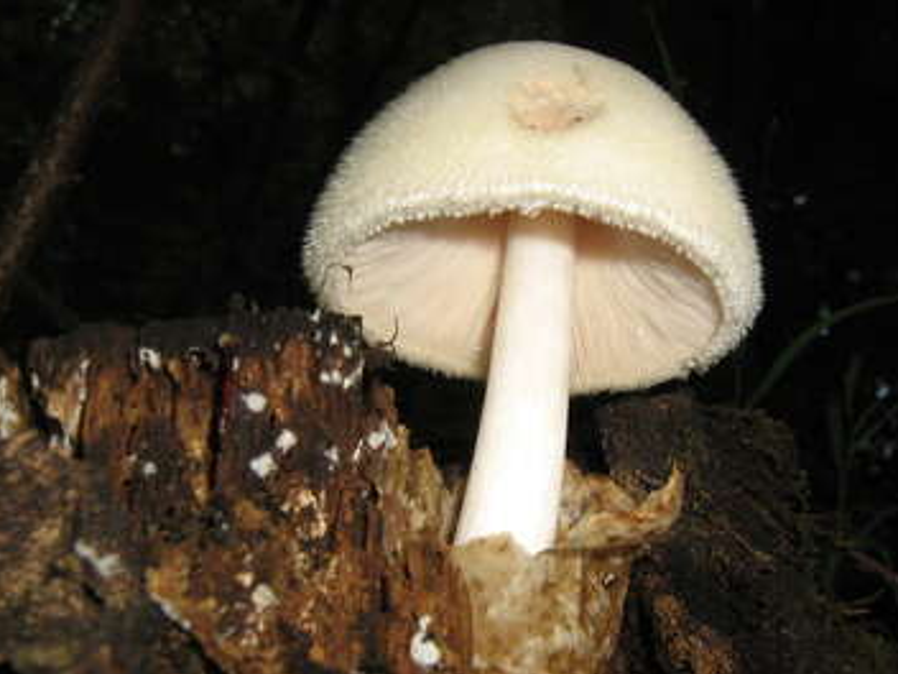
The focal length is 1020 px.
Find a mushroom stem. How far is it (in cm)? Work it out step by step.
Location: (526, 389)
Edges: (511, 534), (547, 213)
Size in pixels = √((547 − 511)² + (534 − 213)²) = 323 px
Real size ≈ 7.9 cm
Distance = focal length × real size / size in pixels = 1020 × 7.9 / 323 = 24.9 cm
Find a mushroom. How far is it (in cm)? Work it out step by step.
Location: (534, 251)
Edges: (503, 47), (549, 542)
Size in pixels = √((549 − 503)² + (542 − 47)²) = 497 px
Real size ≈ 11.7 cm
Distance = focal length × real size / size in pixels = 1020 × 11.7 / 497 = 24.0 cm
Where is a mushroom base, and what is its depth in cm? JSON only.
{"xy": [549, 657], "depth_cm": 20.9}
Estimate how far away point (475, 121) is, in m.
0.205
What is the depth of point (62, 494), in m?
0.180
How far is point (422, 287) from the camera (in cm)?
29.7
